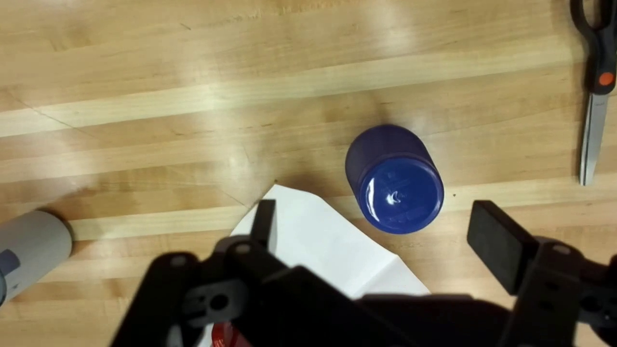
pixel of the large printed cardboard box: no large printed cardboard box visible
